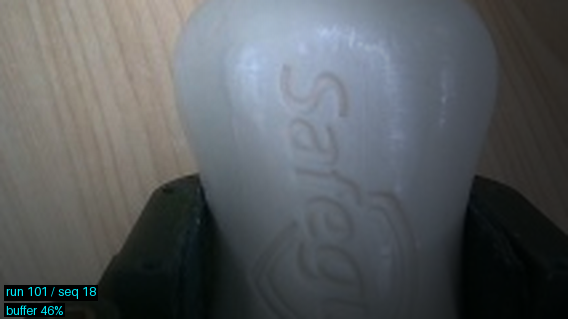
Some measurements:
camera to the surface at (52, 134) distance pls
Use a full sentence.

The range from the camera to the surface at (52, 134) is 19 centimetres.

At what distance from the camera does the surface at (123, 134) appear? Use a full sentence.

From the lens, the surface at (123, 134) is about 19 centimetres away.

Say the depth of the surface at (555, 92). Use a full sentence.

Relative to the camera, the surface at (555, 92) sits at a depth of 20 centimetres.

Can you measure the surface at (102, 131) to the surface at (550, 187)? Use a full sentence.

distance from the surface at (102, 131) to the surface at (550, 187) is roughly 15 centimetres

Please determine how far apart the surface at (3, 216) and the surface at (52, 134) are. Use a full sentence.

The 3D distance between the surface at (3, 216) and the surface at (52, 134) comes to 3 centimetres.

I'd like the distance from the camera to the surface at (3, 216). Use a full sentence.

Relative to the camera, the surface at (3, 216) sits at a depth of 18 centimetres.

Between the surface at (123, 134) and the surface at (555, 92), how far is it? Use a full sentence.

Measured point to point, the surface at (555, 92) and the surface at (123, 134) are 15 centimetres apart.

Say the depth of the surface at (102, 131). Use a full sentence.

From where the picture was taken, the surface at (102, 131) is about 19 centimetres away.

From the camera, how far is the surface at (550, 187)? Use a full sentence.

The image puts the surface at (550, 187) at a depth of 20 centimetres.

